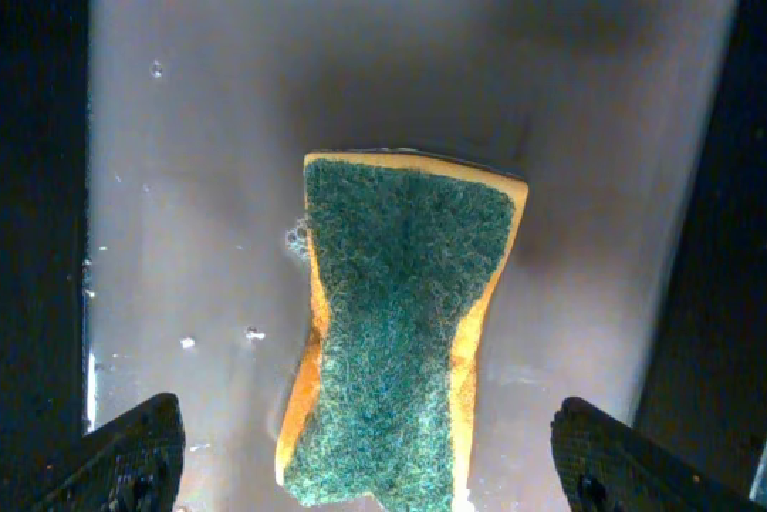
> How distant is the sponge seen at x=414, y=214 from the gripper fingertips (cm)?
4.7
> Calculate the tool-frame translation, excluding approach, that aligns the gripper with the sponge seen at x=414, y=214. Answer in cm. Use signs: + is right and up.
1.1, 3.4
